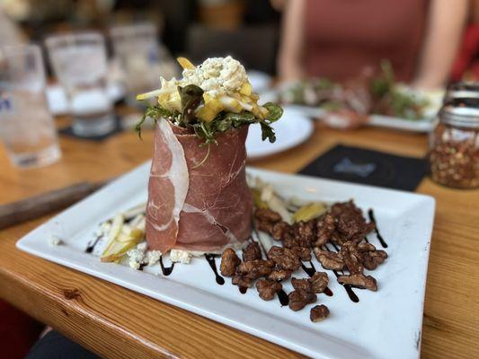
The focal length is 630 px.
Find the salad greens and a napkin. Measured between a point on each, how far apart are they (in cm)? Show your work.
Salad greens: at (217, 122), depth ≈ 49.4 cm
Napkin: at (368, 168), depth ≈ 66.5 cm
Difference in the image plane ≈ 15.7 cm
Depth difference = 66.5 - 49.4 = 17.1 cm
Distance = √(difference in the image plane² + depth difference²) = √(15.7² + 17.1²) = 23.2 cm
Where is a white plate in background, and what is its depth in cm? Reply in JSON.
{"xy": [373, 117], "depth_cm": 77.4}
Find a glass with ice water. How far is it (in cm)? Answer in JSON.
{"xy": [84, 80], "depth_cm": 79.1}
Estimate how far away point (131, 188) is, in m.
0.629
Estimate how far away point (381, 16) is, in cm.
106.9
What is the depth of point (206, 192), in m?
0.521
